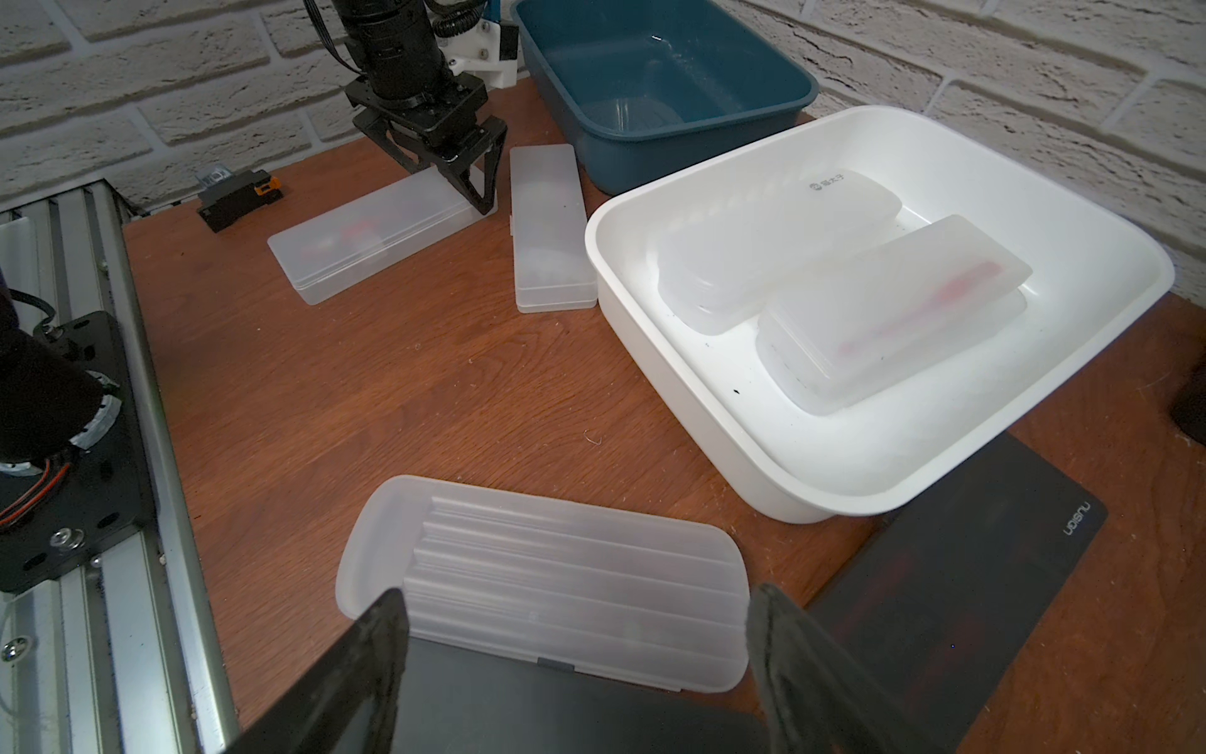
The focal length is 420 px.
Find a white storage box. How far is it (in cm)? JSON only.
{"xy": [852, 462], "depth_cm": 27.6}
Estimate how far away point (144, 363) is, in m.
0.32
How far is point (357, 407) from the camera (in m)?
0.30
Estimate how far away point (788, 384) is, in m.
0.29
